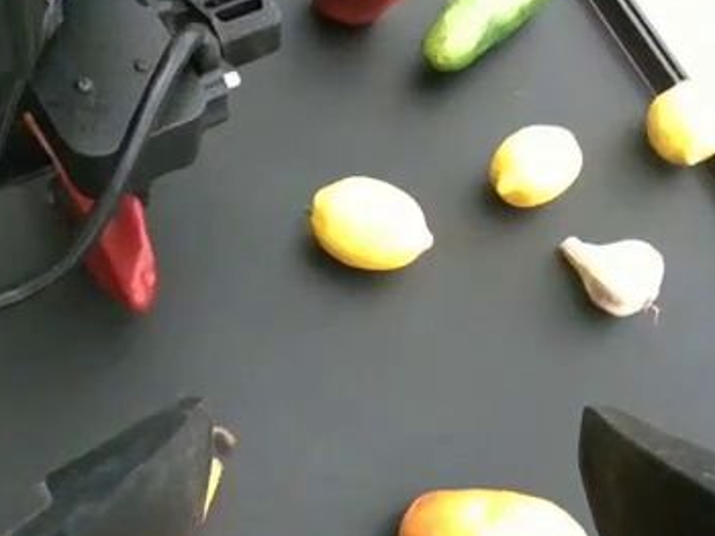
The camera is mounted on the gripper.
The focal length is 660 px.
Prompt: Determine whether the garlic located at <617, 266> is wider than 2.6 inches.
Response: no

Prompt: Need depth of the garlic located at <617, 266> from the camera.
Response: ~0.411 metres

